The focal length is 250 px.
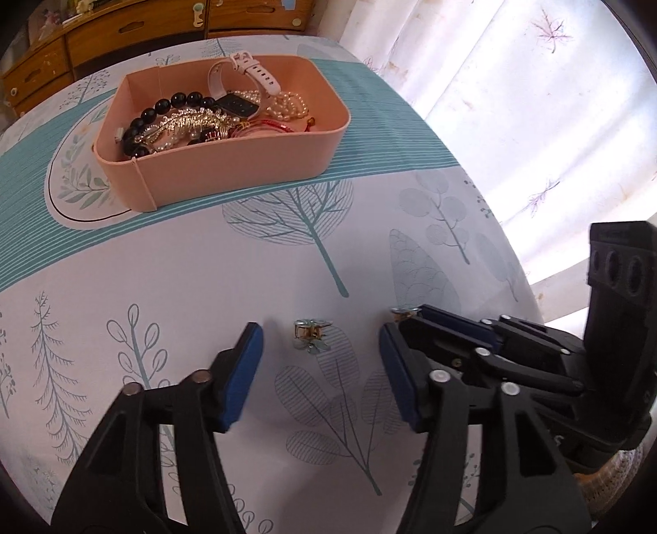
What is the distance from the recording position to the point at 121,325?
10.9cm

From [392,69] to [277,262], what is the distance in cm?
48.2

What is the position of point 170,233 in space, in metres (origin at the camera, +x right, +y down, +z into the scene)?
(-0.096, -0.016, 0.139)

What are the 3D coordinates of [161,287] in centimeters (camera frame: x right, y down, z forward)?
(-9.4, 1.7, 12.5)

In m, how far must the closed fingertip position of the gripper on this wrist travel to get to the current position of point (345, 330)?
0.02

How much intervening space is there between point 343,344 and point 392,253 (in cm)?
7.5

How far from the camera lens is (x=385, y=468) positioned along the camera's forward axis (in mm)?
115

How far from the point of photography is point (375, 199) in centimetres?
19.2

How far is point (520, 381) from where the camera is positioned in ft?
0.25

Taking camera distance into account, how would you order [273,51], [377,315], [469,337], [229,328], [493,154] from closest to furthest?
[469,337]
[229,328]
[377,315]
[273,51]
[493,154]

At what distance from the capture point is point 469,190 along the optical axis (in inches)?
9.43

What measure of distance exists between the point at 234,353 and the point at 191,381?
23mm

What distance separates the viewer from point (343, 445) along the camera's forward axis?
117 millimetres

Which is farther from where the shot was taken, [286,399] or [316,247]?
[316,247]

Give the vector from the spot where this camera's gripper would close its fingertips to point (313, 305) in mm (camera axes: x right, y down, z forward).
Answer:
(-5, -7, 16)

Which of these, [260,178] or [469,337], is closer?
[469,337]

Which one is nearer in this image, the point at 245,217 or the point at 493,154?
the point at 245,217

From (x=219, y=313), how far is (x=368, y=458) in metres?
0.13

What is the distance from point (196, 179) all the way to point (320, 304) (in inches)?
4.25

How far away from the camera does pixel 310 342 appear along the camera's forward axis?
13.8 cm

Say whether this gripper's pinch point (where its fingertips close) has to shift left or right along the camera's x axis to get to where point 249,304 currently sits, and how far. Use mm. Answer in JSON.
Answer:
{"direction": "left", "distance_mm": 41}

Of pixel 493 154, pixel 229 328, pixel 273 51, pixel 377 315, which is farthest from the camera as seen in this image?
pixel 493 154

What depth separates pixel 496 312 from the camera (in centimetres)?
18.5

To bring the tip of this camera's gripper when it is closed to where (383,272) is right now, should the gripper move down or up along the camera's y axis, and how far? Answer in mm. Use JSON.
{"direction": "up", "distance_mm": 26}

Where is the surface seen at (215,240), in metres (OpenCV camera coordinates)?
(-0.065, -0.011, 0.146)

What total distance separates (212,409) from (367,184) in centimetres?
18.6

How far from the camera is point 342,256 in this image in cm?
16.4
